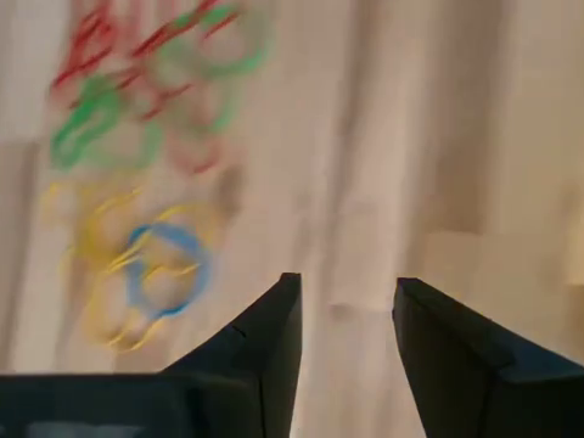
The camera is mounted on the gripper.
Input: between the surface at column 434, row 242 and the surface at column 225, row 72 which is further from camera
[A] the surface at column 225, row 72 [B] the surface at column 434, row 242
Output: A
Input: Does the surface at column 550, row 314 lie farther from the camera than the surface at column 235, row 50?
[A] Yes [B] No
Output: B
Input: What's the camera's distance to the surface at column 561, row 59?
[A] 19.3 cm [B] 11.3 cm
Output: A
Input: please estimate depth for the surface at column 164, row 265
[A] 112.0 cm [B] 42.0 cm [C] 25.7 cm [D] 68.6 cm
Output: C
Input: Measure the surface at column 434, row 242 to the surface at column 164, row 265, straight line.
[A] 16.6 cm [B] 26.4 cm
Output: A
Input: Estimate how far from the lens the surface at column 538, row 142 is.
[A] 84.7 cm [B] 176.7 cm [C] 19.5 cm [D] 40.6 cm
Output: C
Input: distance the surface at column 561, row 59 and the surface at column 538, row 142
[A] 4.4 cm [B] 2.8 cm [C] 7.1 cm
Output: A
